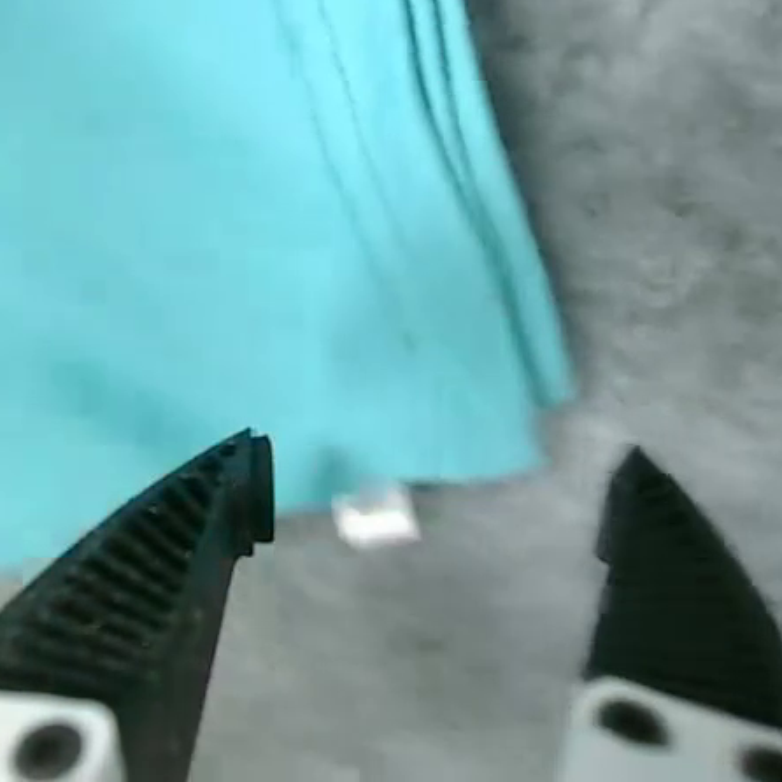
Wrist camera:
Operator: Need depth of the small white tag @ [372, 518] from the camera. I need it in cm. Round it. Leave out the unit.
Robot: 17
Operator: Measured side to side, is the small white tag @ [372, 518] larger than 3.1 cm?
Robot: Nope
